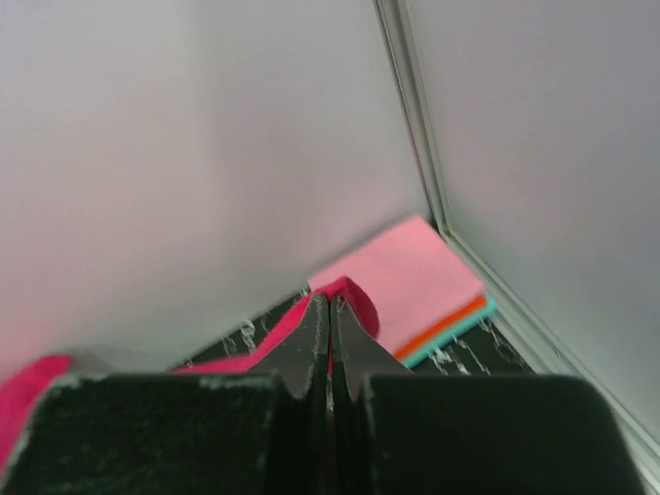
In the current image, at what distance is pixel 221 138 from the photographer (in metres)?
0.534

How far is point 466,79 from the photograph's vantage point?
454 mm

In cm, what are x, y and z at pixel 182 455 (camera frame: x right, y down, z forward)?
(-1.1, 1.5, 3.0)

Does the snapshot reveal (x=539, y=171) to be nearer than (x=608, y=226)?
No

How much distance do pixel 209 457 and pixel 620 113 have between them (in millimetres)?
364

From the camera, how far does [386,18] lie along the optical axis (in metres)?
0.502

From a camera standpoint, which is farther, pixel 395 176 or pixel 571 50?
pixel 395 176

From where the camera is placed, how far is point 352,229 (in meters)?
0.749

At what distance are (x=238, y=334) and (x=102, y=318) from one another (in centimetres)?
24.2

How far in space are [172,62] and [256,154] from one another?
157 millimetres

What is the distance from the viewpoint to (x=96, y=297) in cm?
61.8

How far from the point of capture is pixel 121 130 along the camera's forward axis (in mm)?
477

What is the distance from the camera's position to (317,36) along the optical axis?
0.499m

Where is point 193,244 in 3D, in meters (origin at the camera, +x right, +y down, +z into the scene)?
(-0.219, -0.011, 0.628)

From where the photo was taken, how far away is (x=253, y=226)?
65.0 centimetres

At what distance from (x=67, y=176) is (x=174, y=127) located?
14.2 centimetres

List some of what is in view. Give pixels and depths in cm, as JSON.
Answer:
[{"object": "light pink t-shirt", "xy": [413, 276], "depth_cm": 67.1}, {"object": "orange t-shirt", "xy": [454, 319], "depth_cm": 62.2}]
